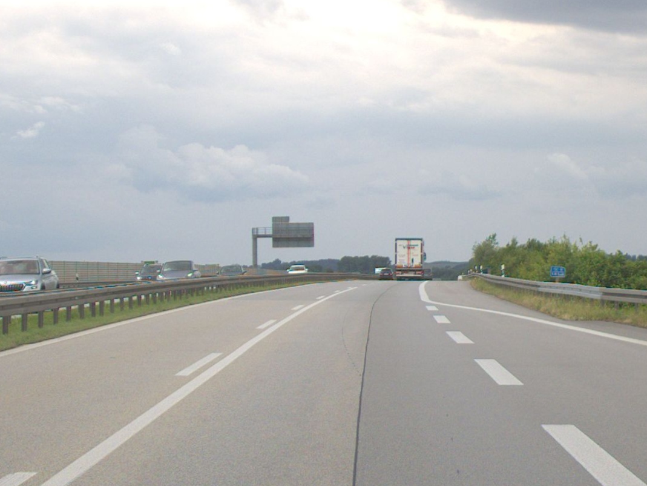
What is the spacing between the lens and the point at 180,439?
663 inches

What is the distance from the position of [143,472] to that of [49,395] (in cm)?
766

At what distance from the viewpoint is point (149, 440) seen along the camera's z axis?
665 inches

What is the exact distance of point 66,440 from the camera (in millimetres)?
16661

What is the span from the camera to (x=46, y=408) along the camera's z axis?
19.8 metres

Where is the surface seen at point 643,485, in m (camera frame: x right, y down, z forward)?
(2.13, 1.60, 13.72)

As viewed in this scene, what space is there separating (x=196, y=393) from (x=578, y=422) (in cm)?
507

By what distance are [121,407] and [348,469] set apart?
582cm

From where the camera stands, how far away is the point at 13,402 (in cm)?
2089

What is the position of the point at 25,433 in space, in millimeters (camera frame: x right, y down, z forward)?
(-2500, 1584, 17442)

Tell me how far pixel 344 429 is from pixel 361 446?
1.42 meters

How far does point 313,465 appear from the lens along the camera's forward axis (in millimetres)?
14930

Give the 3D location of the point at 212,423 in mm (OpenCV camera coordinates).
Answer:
(-994, 1602, 18489)

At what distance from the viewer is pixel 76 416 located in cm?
1901

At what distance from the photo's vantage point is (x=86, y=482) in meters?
13.7

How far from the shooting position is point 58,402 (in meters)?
21.0

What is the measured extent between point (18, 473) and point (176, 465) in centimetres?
120

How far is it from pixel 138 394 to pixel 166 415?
2903 millimetres
